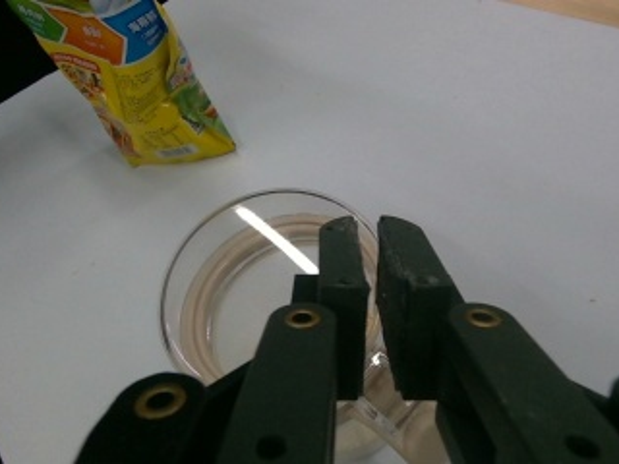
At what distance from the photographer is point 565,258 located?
0.223m

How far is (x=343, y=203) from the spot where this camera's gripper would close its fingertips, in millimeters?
175

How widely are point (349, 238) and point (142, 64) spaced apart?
0.742 ft

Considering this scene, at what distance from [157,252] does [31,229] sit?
0.419 feet

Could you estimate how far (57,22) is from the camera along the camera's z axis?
27.2 cm

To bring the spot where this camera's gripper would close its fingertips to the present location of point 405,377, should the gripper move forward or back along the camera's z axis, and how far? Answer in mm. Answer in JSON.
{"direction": "back", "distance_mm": 33}

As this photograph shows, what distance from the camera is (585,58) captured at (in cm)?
30.6

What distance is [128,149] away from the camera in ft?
1.131

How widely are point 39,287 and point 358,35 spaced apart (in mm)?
341

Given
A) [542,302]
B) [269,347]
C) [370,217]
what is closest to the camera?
[269,347]

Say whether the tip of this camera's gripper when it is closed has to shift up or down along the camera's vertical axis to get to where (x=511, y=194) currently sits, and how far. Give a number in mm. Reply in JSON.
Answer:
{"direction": "up", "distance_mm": 30}

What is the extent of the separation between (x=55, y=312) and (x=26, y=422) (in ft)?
0.232

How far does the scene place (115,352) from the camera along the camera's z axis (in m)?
0.265

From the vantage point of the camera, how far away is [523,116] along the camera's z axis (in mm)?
289

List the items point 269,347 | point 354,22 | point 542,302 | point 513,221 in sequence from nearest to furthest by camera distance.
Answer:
point 269,347
point 542,302
point 513,221
point 354,22

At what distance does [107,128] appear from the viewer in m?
0.351

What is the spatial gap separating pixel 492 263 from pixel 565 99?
0.149m

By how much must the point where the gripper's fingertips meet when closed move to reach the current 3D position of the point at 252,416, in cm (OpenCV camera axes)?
(-2.2, 1.6, -6.1)

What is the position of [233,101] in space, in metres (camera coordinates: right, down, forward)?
(-0.068, -0.118, 0.383)

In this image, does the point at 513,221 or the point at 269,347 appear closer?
the point at 269,347

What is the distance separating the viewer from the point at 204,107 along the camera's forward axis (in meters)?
0.320

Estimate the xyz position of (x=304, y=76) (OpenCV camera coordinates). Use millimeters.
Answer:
(-4, -140, 379)

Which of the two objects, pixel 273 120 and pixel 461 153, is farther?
pixel 273 120

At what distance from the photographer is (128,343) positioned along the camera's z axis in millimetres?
267

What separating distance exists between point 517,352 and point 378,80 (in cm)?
32.8

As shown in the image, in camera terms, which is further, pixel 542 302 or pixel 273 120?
pixel 273 120

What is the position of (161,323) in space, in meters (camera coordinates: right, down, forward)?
(-0.092, 0.057, 0.268)
